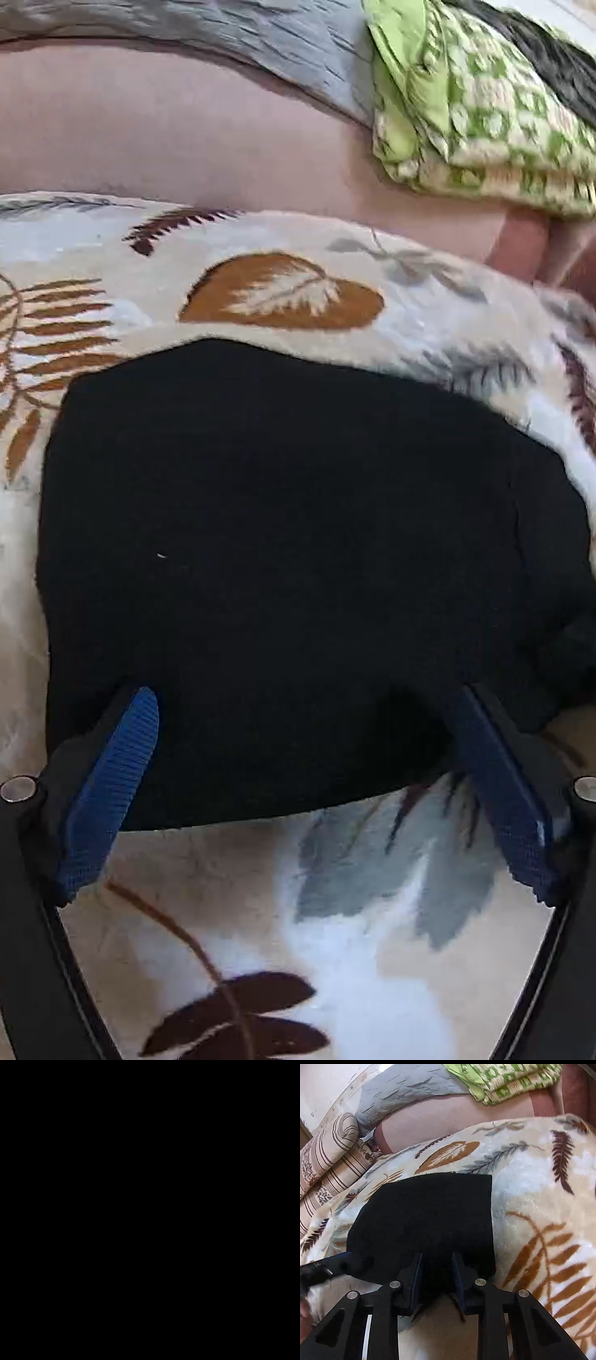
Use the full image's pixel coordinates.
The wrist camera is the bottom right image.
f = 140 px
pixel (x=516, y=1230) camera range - 0.118 m
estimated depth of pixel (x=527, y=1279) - 0.092 m
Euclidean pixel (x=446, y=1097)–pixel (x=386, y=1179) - 0.370 m
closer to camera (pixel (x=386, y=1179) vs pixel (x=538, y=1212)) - pixel (x=538, y=1212)
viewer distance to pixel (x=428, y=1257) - 0.125 m
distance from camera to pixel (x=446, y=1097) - 0.400 m
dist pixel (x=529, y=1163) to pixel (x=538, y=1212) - 0.098 m
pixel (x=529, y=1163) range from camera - 0.176 m
